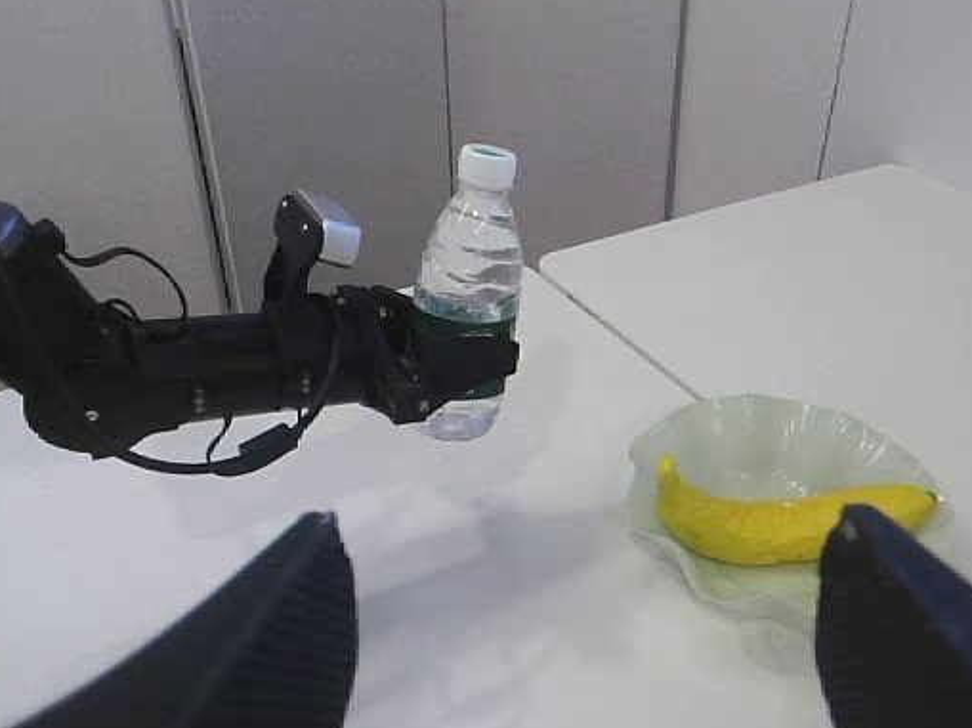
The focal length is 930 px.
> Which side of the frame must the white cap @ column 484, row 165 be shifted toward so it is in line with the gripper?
right
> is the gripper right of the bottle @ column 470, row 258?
yes
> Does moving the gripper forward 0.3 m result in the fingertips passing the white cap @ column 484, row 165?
no
